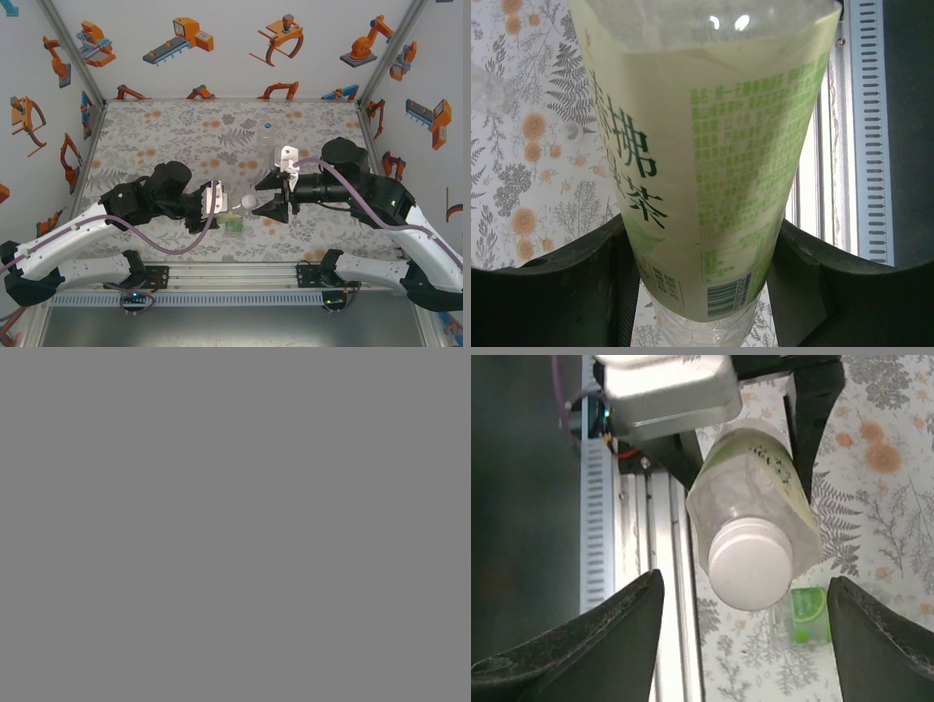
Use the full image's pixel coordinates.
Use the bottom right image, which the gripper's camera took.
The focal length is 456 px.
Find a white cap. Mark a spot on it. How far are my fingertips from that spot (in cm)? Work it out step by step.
Where the fingertips would meet: at (745, 584), depth ≈ 14.9 cm
White cap: at (752, 562), depth ≈ 15.2 cm
Forward = object depth - fingertip depth = 15.2 - 14.9 = 0.3 cm
Right of the fingertips ≈ 0.2 cm
Down from the fingertips ≈ -0.7 cm
Total distance = √(forward² + right² + down²) = √(0.3² + 0.2² + (-0.7)²) = 0.8 cm
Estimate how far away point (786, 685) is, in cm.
48.7
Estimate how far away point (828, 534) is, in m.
0.55
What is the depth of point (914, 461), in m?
0.59
